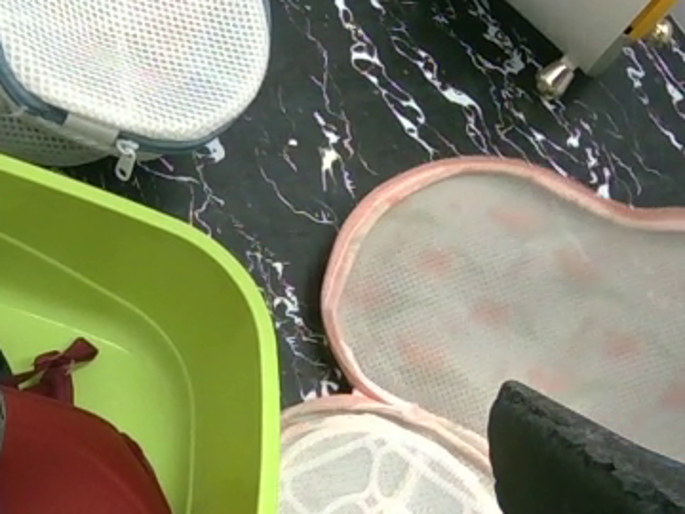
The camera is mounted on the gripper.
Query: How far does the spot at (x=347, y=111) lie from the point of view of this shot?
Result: 571 mm
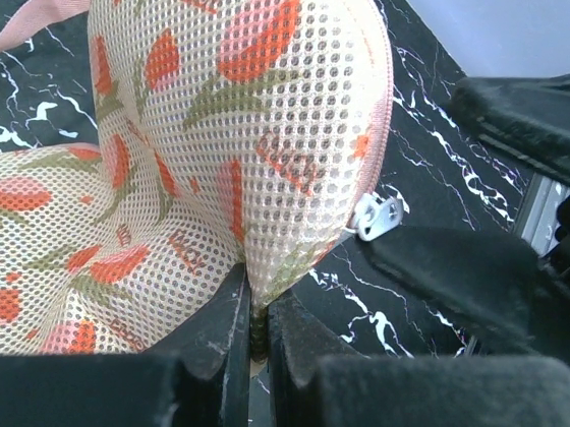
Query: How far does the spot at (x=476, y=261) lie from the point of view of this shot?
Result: 131 mm
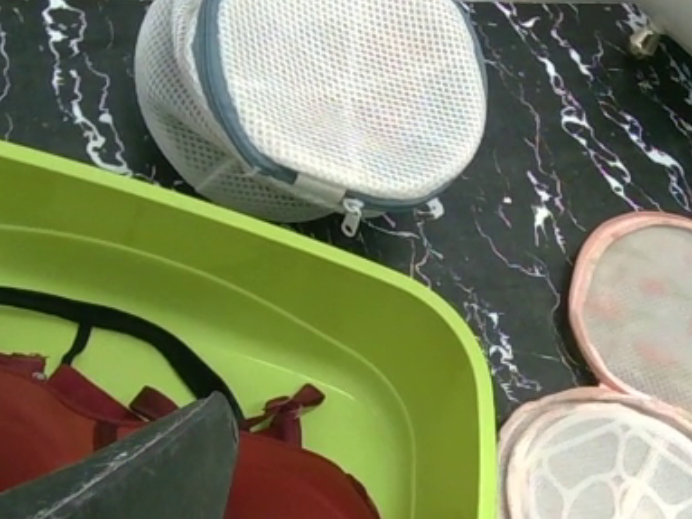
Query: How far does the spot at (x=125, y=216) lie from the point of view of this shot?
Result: 382 mm
